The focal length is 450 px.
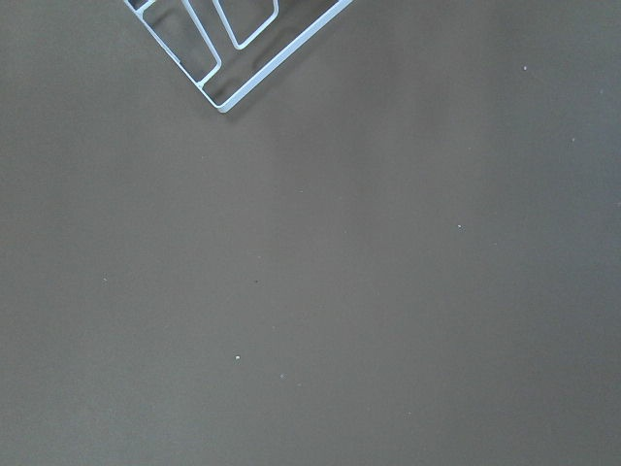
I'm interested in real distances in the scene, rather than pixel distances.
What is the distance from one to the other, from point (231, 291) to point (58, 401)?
16.6 centimetres

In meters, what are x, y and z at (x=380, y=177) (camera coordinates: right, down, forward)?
(0.054, -0.046, 0.352)

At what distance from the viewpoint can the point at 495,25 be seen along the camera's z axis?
1.148ft

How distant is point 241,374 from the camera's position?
0.354 metres

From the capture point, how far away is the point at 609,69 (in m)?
0.344

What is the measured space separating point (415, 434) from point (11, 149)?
1.301 feet

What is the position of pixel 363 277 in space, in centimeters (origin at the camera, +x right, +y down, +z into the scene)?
(4.1, 3.2, 35.1)

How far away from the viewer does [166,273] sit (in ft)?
1.181

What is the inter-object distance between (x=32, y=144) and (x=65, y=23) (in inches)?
4.06

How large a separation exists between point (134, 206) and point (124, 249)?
3.5cm

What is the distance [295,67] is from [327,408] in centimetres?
26.9

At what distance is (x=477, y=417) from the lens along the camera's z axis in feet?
1.126

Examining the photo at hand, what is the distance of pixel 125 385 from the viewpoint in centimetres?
35.9

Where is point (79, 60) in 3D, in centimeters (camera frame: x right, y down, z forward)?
(-19.0, -14.3, 36.9)

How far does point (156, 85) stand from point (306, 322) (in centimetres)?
22.5

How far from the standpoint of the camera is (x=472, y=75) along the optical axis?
35.0 cm

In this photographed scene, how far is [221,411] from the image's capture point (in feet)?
1.164

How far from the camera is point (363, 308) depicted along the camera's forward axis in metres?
0.350
